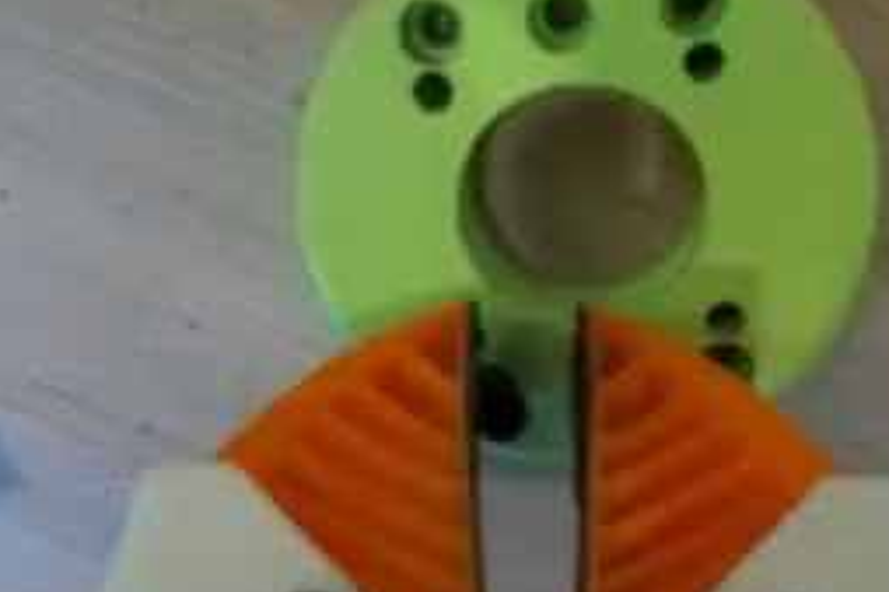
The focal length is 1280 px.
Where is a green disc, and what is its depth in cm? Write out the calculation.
Pixel: (586, 57)
Endpoints: (310, 254), (858, 85)
Apparent span = sqrt((858 - 310)^2 + (254 - 85)^2) = 573 px
True span: about 8.7 cm
Depth = focal length * true span / apparent span = 1280 * 8.7 / 573 = 19.4 cm
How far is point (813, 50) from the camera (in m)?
0.189
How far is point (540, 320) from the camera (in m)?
0.201
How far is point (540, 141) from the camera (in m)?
0.203
